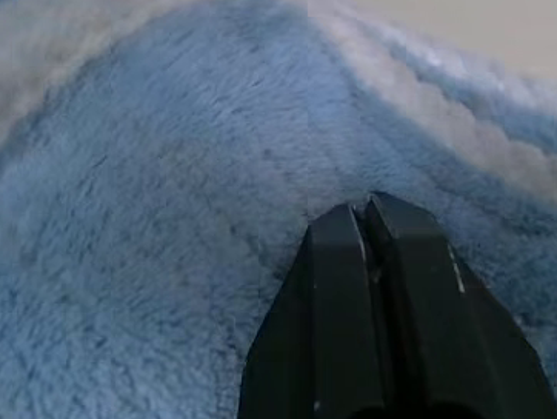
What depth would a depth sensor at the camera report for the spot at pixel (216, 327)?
82 millimetres.
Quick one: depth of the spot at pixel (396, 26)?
110 millimetres.
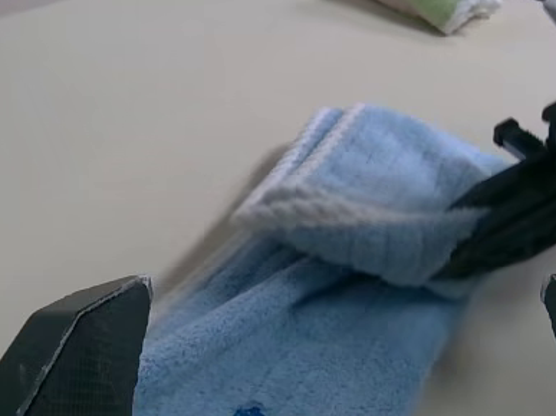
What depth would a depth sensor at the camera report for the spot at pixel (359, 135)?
300 millimetres.
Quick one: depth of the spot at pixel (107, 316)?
82 millimetres.
